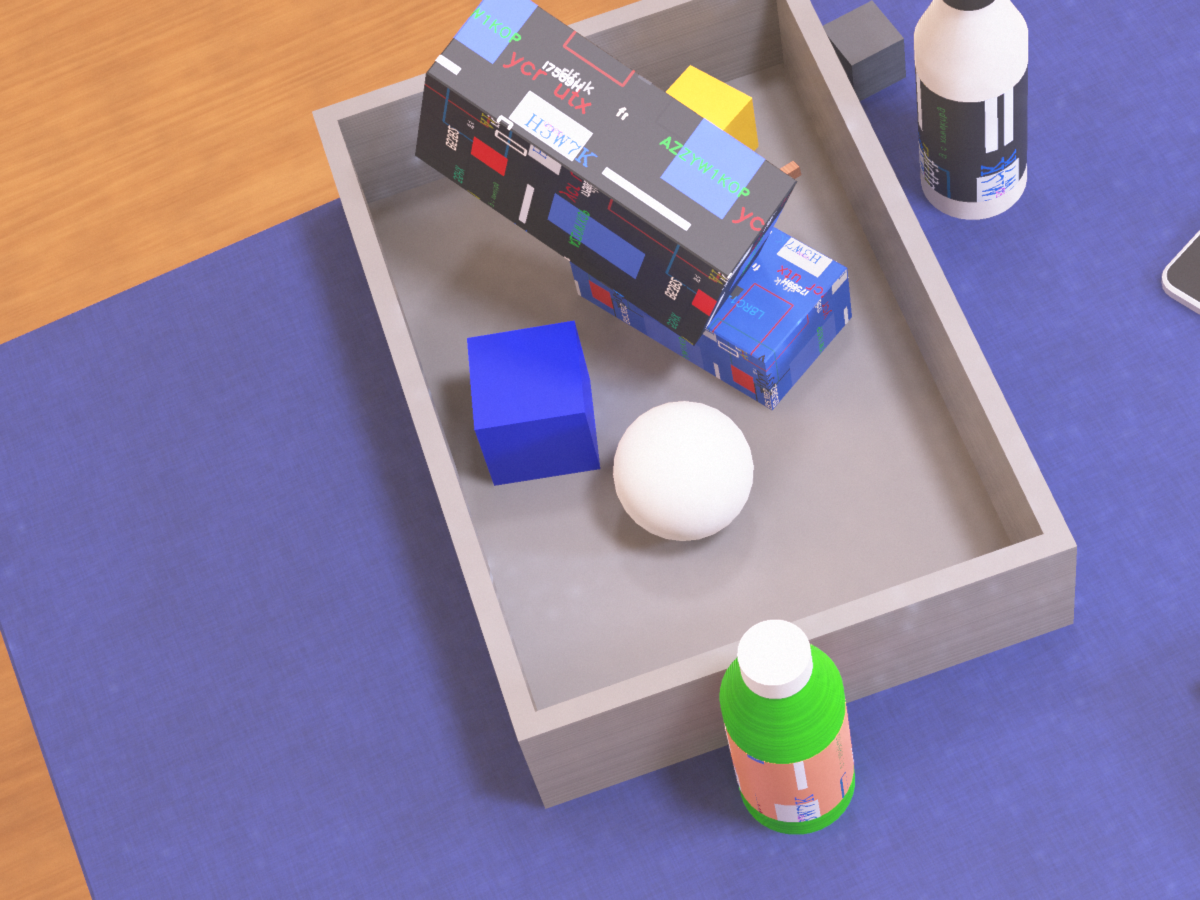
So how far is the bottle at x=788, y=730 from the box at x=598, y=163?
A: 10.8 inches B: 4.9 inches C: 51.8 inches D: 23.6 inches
A
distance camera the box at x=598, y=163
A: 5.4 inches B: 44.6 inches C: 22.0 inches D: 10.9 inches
B
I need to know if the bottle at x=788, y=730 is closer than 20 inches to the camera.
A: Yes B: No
B
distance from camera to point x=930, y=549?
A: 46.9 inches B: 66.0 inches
A
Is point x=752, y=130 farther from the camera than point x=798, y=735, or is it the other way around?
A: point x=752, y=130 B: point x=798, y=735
A
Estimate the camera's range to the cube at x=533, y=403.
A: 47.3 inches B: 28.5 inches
A
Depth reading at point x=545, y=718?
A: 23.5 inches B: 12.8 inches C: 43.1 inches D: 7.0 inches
C
